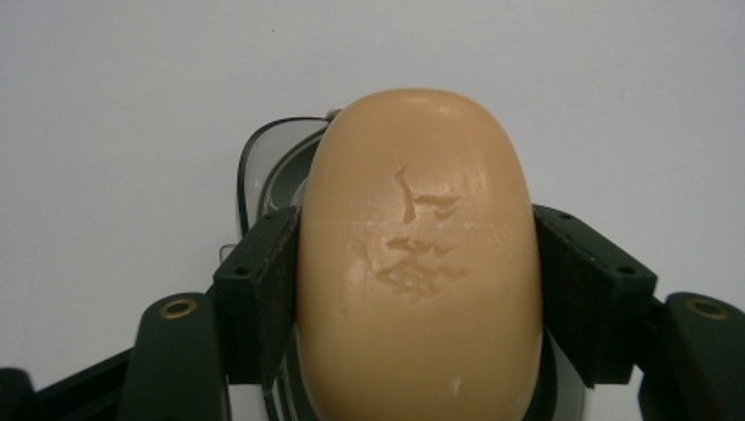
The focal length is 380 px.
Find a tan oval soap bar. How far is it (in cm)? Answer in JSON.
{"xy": [420, 328], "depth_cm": 7.2}
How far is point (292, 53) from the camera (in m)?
0.23
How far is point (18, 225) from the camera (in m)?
0.17
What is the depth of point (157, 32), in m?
0.24
